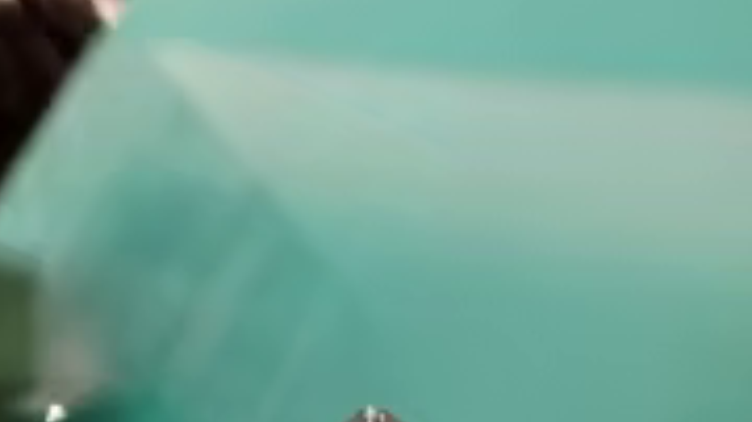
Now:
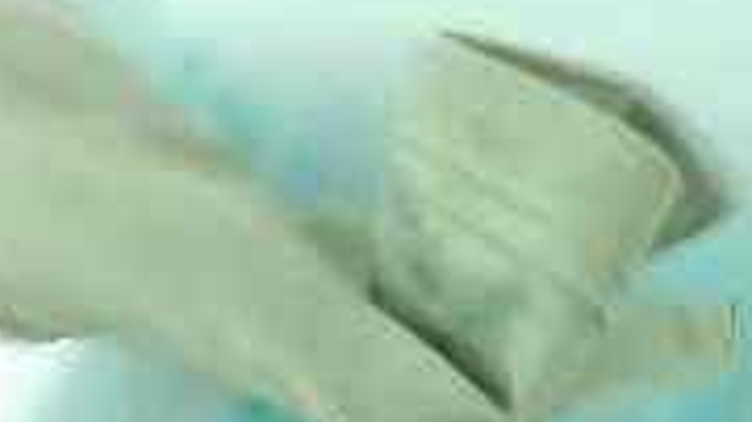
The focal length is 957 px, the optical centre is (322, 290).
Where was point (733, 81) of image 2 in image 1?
out of view
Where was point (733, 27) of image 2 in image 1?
out of view
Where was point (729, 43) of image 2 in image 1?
out of view
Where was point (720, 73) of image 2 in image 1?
out of view
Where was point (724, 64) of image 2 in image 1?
out of view
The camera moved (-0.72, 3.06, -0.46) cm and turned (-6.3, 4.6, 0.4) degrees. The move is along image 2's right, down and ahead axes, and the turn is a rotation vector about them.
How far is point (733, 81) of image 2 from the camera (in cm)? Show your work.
Same point in image 1: out of view, so can't triangulate
Estimated depth ~ 50.1 cm
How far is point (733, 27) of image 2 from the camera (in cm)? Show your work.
Same point in image 1: out of view, so can't triangulate
Estimated depth ~ 50.9 cm
